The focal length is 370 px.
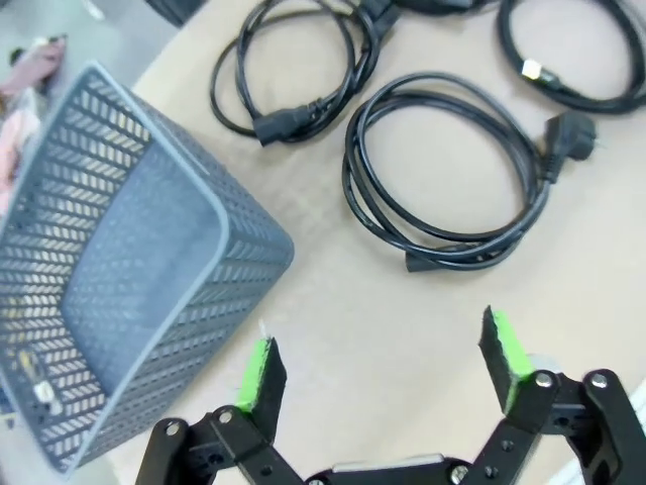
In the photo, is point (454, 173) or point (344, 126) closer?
point (454, 173)

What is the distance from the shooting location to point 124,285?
1.147ft

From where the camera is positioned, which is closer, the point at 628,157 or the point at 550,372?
the point at 550,372

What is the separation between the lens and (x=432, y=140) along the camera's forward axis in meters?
0.28

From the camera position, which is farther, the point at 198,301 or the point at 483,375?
the point at 483,375

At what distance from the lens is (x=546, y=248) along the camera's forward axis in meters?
0.25

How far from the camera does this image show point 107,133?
0.973 feet

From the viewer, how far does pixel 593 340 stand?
0.760ft

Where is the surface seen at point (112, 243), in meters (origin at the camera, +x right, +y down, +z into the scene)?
(-0.233, -0.006, 0.358)

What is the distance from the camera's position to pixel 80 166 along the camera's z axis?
0.29 metres

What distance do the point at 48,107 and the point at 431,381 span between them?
2734 millimetres

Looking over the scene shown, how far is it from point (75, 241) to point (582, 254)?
501mm

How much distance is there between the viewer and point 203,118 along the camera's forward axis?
33.8 cm

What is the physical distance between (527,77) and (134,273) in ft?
1.33

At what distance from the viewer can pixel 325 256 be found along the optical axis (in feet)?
0.97

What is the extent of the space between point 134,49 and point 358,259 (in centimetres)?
208.3

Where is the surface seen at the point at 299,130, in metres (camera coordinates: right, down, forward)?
(-0.020, -0.095, 0.285)

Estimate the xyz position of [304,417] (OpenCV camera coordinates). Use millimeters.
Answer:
(-17, 146, 293)

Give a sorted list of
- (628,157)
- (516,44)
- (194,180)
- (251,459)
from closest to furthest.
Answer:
(251,459), (194,180), (628,157), (516,44)

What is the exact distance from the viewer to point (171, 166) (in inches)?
13.40

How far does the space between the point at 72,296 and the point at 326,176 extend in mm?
343

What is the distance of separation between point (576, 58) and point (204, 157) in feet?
1.13

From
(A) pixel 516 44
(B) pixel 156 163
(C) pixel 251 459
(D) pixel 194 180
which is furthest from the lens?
(B) pixel 156 163
